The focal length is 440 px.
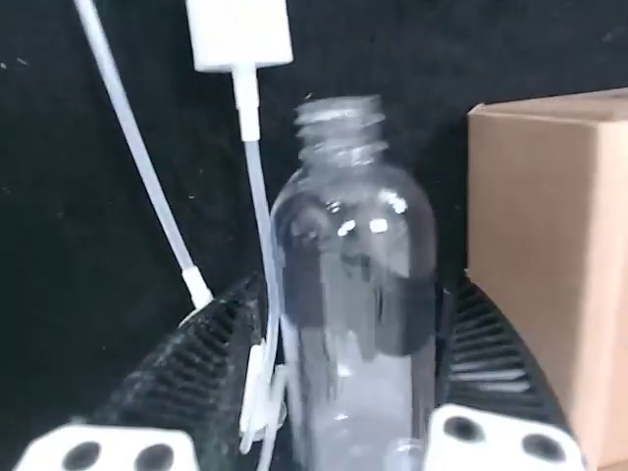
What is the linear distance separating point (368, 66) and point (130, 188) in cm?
7.5

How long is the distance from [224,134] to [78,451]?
0.083 meters

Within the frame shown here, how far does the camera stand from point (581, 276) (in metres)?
0.093

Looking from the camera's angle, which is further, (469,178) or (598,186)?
(469,178)

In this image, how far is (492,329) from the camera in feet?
0.343

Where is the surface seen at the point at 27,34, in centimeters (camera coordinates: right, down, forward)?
(-6.9, -4.9, 11.0)

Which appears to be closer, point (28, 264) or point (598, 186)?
point (598, 186)

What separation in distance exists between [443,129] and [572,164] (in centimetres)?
4.8

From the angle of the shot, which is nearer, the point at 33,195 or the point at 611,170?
the point at 611,170

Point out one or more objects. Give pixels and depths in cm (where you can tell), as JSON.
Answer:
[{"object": "box wall", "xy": [549, 246], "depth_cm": 10.2}, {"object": "uncapped clear bottle", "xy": [358, 255]}]

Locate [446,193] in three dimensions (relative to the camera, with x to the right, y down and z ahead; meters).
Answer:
(0.044, -0.012, 0.141)

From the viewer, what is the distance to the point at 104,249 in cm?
13.0

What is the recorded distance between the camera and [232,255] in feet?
0.447

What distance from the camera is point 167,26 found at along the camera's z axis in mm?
114

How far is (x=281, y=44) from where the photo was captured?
10.7 centimetres

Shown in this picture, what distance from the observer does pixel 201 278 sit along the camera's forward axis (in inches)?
5.31

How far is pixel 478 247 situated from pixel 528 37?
6.2cm

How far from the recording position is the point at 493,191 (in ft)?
0.409
